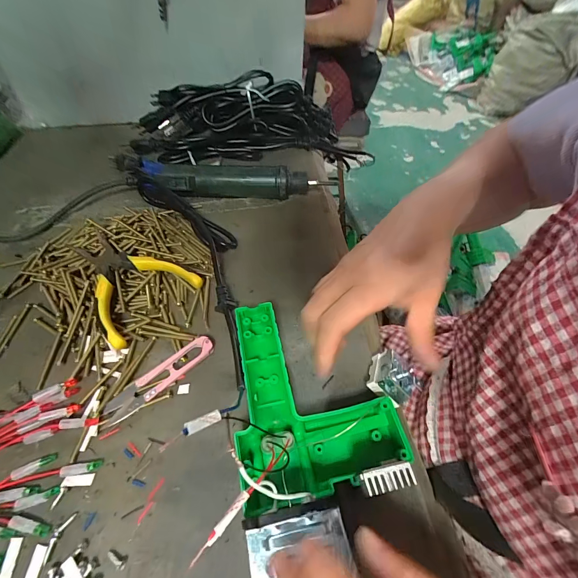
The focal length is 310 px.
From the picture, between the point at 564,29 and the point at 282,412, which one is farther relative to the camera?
the point at 564,29

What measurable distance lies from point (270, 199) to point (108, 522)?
36.5 cm

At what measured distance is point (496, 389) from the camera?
0.708 feet

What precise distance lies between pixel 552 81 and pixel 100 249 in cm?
255.6

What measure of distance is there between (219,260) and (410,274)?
0.22m

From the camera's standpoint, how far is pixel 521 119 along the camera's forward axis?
0.872 feet

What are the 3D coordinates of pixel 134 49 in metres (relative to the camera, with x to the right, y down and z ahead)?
(-0.265, -0.411, 0.527)

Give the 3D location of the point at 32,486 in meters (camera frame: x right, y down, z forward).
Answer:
(-0.182, 0.140, 0.218)

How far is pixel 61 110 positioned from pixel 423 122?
7.024 feet

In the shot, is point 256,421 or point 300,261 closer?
point 256,421

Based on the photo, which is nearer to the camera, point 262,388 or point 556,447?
point 556,447

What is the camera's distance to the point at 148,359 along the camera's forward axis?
27.8cm

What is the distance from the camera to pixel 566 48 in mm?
1767

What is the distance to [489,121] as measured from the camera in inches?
79.83

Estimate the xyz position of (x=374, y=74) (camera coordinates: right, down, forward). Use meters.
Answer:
(0.276, -0.694, 0.996)

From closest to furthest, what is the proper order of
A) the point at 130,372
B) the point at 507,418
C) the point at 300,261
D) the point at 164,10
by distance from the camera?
the point at 507,418 → the point at 130,372 → the point at 300,261 → the point at 164,10

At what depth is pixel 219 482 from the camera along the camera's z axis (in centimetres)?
22.0

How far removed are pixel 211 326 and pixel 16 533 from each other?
189mm

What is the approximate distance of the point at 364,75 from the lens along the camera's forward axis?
0.97 meters

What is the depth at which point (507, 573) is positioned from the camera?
22.1 cm

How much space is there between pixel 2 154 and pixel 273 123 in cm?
44.9

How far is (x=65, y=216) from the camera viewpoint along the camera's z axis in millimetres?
398

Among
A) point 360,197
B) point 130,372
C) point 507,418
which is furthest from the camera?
point 360,197
